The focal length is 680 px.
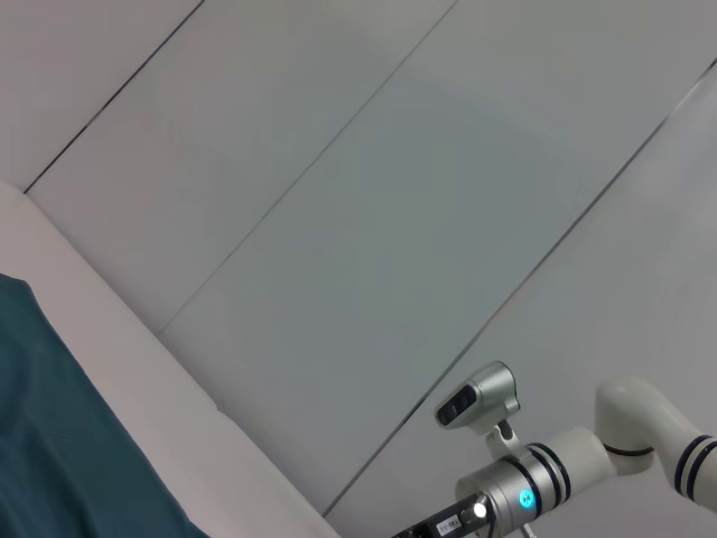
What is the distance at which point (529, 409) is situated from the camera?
88.2cm

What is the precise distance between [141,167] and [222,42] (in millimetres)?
257

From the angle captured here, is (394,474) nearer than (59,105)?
Yes

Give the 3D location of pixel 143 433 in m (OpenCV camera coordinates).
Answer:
(-0.199, 0.154, 0.662)

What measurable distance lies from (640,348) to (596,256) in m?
0.13

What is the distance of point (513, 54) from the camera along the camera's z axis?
1.03 meters

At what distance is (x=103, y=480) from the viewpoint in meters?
0.49

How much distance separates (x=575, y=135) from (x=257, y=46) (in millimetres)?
546

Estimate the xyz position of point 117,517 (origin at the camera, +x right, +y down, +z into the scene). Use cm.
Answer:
(-15.5, 16.2, 45.7)

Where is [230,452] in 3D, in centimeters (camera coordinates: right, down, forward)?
(-14.6, 21.7, 83.1)

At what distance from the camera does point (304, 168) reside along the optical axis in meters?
1.08

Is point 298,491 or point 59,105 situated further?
point 59,105

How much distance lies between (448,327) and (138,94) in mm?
688

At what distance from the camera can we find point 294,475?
93.9 cm

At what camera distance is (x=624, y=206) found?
0.92 metres

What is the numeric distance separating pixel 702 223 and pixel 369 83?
20.69 inches

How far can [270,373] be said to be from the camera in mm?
998

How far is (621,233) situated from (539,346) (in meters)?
0.19

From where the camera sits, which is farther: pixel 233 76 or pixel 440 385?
pixel 233 76

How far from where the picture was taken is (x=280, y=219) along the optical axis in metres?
1.07

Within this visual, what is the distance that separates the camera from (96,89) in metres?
1.19
